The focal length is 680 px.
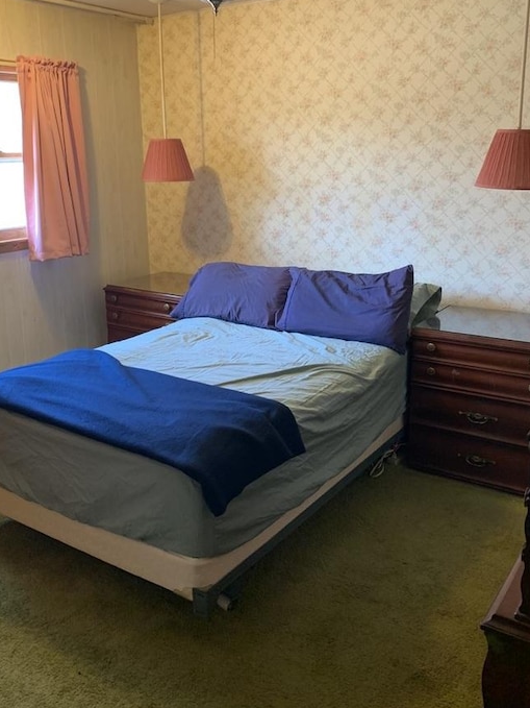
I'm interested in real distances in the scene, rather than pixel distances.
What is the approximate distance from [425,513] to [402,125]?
2002mm

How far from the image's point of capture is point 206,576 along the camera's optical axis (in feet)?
7.10

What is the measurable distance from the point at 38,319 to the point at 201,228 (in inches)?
47.8

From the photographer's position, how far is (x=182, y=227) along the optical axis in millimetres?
4606

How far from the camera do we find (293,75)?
3901mm

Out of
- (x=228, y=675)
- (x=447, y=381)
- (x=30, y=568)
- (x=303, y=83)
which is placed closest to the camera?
(x=228, y=675)

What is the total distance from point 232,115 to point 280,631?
3072 mm

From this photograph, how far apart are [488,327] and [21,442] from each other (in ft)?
6.94

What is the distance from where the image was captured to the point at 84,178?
407 cm

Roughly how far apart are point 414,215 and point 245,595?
2.21 m

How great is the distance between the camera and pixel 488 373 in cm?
309

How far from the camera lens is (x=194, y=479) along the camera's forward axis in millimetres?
2076

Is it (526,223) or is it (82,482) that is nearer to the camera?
(82,482)

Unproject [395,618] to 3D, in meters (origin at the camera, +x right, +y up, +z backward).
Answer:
(0.43, -0.88, -2.34)

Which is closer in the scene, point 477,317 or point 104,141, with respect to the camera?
point 477,317

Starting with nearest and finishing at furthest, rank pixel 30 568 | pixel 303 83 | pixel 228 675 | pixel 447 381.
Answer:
pixel 228 675, pixel 30 568, pixel 447 381, pixel 303 83

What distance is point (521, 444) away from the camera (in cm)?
308

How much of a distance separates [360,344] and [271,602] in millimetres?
1264

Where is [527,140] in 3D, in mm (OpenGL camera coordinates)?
(1123, 914, -2911)

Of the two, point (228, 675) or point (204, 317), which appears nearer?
point (228, 675)

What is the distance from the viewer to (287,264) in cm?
422

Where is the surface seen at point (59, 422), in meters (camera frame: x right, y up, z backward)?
(-0.71, -0.24, -2.37)

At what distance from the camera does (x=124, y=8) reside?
159 inches
